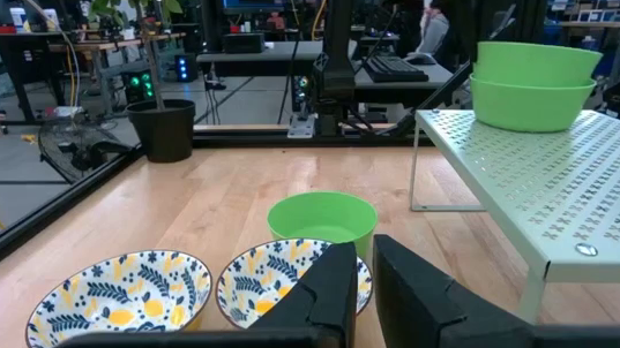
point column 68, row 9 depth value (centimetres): 361.8
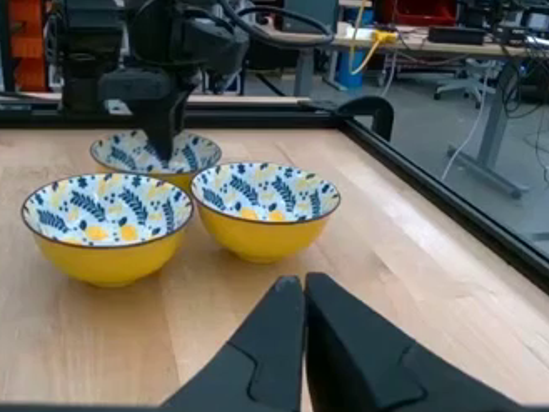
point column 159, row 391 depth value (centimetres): 30.6
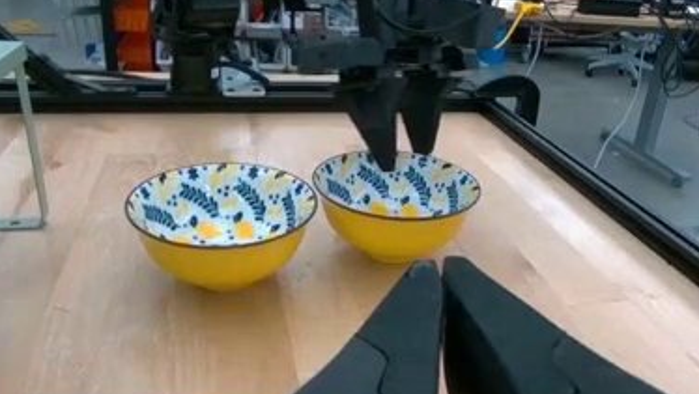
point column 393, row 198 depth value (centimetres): 49.7
